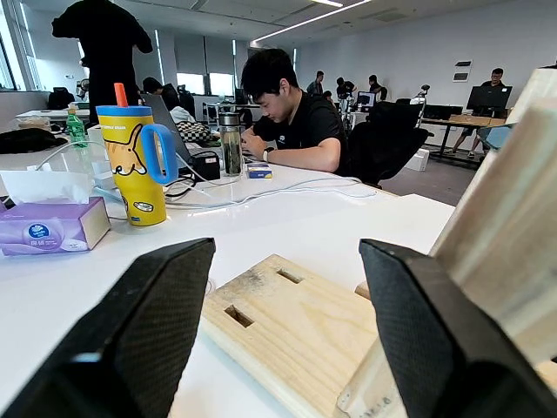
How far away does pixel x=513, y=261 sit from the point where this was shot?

Approximately 8.2 centimeters

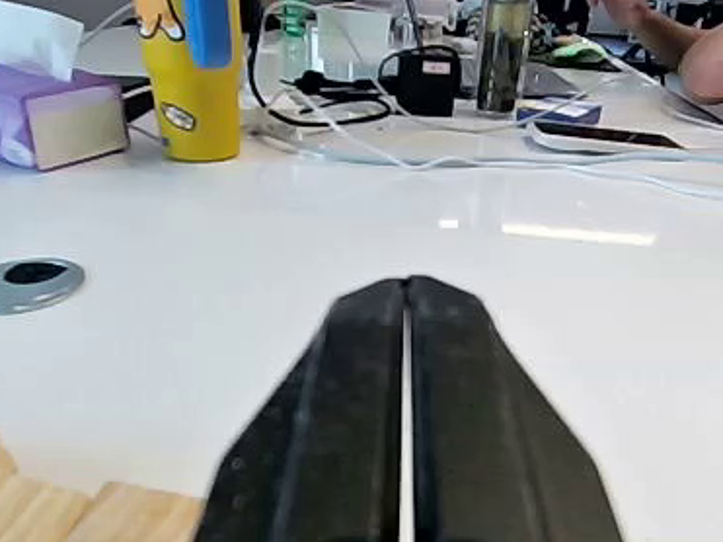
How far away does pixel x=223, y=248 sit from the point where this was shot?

Approximately 37.9 centimeters

